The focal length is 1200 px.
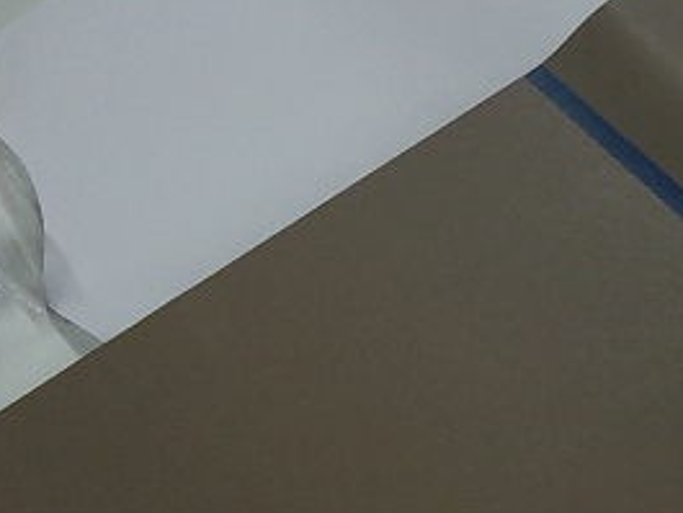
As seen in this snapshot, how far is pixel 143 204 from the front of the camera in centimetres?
68.0

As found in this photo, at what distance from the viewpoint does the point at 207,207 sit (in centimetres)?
66.9

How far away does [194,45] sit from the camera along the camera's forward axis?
0.742 metres

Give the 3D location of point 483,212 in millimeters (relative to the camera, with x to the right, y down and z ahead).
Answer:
(60, -19, 507)

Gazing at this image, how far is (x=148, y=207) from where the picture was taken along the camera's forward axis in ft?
2.224

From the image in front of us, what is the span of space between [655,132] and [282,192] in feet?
0.743

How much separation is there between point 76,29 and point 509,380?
42.7 centimetres

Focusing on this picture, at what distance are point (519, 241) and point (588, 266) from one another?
3.2 cm

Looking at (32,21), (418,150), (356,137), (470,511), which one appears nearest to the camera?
(470,511)

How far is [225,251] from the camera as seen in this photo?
25.54 inches

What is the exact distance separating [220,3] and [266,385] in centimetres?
34.6

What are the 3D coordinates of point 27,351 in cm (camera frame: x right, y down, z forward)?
(-16.2, 5.0, 64.3)

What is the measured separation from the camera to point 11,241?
26.93 inches

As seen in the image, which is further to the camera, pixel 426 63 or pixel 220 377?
pixel 426 63

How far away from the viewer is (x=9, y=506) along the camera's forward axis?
47.5cm

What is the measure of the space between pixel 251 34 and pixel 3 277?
20.2 centimetres

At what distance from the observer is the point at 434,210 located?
513 mm

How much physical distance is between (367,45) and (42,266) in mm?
221

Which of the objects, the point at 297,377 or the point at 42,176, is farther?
the point at 42,176

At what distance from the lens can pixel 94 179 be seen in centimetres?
69.7

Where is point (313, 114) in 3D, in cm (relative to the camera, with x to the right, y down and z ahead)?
(-1.5, -7.9, 69.0)

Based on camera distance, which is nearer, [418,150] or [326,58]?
[418,150]

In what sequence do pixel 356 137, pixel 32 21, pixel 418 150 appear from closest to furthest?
pixel 418 150
pixel 356 137
pixel 32 21
